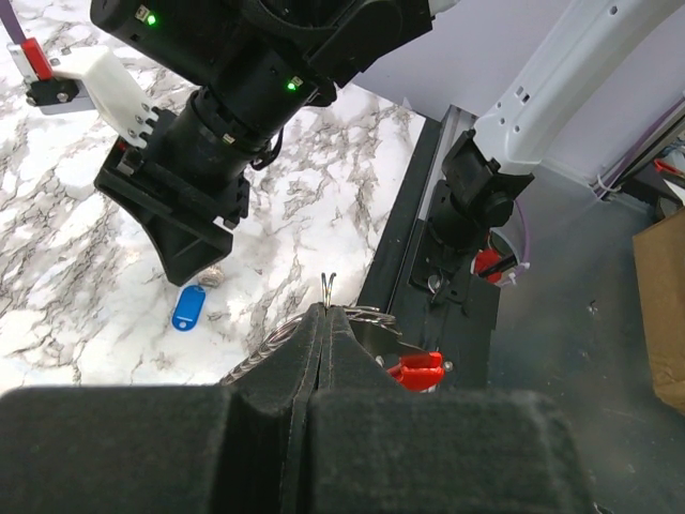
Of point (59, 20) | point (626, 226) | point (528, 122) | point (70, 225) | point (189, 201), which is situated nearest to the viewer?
point (189, 201)

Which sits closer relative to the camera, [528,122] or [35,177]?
[528,122]

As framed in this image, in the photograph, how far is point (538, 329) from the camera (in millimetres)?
508

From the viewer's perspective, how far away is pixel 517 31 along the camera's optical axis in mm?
617

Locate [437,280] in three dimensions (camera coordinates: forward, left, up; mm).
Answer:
(496, -109, -21)

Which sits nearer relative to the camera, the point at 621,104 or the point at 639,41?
the point at 639,41

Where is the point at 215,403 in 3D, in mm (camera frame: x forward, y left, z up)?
(35, 11, -12)

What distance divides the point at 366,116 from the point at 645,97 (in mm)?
413

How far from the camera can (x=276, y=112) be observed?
25.9cm

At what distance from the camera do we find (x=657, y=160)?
84.4 cm

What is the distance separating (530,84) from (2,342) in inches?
19.46

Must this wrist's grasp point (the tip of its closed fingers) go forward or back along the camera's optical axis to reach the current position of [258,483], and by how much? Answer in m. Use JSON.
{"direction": "back", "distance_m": 0.100}

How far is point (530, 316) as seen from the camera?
51.6 centimetres

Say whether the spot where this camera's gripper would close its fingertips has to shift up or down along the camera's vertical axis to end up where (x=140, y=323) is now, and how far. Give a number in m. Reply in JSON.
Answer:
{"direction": "down", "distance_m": 0.037}

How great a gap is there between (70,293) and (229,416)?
41.2 cm

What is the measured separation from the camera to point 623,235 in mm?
668

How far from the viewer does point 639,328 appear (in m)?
0.558

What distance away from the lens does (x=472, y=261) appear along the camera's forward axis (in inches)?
21.11

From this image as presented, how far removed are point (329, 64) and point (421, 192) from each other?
1.253ft

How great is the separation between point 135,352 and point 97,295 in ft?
0.224

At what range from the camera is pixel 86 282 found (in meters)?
0.383

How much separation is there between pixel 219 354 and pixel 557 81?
376mm

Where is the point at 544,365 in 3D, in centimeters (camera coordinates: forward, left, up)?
(47.9, -22.9, -11.9)

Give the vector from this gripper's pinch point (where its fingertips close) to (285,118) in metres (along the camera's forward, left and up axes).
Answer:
(0.118, 0.032, 0.111)

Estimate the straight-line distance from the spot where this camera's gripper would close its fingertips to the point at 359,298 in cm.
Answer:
31.4

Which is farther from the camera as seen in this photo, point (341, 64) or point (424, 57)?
point (424, 57)

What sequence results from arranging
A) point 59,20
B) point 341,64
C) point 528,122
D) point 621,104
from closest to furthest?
point 341,64 < point 528,122 < point 59,20 < point 621,104
